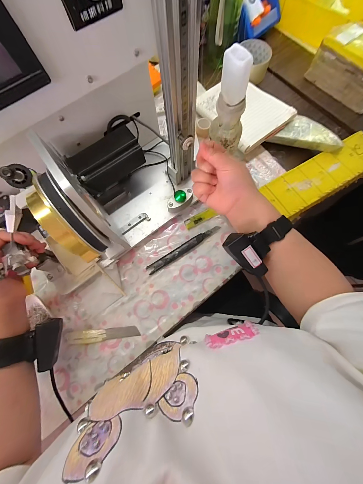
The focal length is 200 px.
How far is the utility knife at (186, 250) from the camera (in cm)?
39.6
